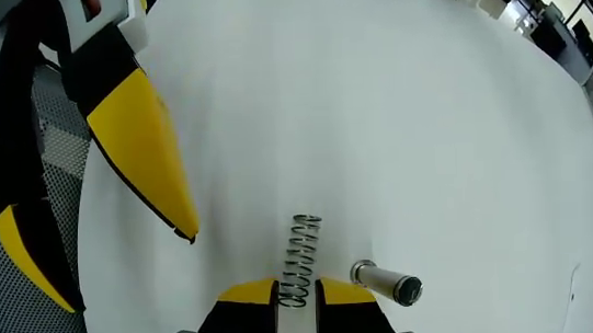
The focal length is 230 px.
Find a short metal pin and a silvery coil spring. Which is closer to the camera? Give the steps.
Short metal pin: pixel (387, 282), depth ~ 8.0 cm
Silvery coil spring: pixel (301, 251), depth ~ 12.8 cm
Depths: 8.0 < 12.8
Closer: short metal pin
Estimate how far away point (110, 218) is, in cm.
13.5
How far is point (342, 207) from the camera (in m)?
0.14
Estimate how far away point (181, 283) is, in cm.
12.4
